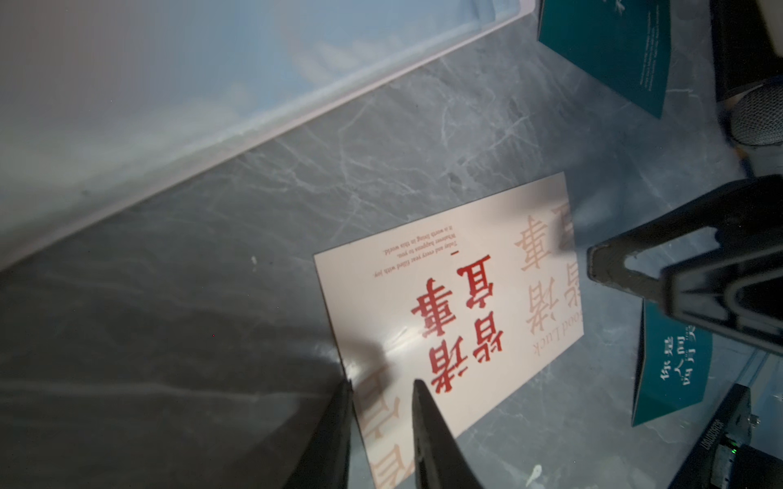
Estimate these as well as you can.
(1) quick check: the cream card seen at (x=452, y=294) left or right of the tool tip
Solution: right
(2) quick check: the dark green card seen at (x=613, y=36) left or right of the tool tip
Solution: right
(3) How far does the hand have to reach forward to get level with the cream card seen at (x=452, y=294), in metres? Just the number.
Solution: 0.033
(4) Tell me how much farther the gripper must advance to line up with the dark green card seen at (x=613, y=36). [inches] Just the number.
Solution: 5.4
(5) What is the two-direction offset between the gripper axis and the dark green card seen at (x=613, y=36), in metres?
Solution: 0.139 right, 0.116 up
